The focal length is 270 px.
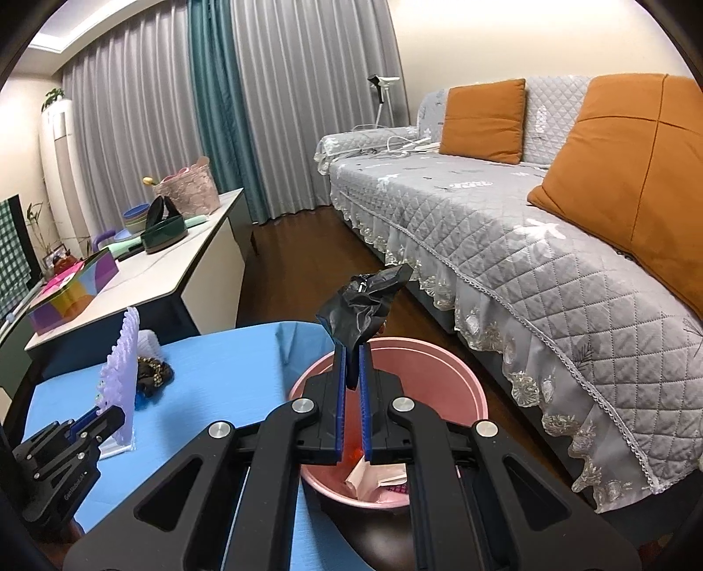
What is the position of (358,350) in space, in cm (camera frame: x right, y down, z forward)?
(0.3, 2.7, 11.9)

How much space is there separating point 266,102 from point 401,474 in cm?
233.6

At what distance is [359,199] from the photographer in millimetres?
1099

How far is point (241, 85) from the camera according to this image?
1534mm

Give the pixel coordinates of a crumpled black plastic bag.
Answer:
(362, 302)

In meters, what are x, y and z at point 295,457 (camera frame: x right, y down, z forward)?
(-0.015, 0.045, 0.061)

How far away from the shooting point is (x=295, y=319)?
95.9 centimetres

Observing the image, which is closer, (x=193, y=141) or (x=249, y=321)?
(x=249, y=321)

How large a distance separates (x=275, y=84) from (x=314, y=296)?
5.863ft

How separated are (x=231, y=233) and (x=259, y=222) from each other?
1306 mm

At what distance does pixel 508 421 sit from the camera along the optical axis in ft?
1.593

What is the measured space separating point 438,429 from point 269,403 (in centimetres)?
26.8

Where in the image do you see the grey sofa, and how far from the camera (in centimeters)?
(505, 219), 38.6 centimeters

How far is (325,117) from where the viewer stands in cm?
187.8

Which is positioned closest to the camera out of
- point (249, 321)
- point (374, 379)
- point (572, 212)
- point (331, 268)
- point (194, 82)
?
point (374, 379)

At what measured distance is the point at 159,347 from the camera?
0.350 metres

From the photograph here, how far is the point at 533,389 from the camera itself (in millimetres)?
353

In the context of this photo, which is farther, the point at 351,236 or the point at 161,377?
the point at 351,236

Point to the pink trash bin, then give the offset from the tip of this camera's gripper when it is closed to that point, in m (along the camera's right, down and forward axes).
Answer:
(476, 397), offset (0.155, 0.100, 0.162)

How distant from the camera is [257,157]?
1.860 m
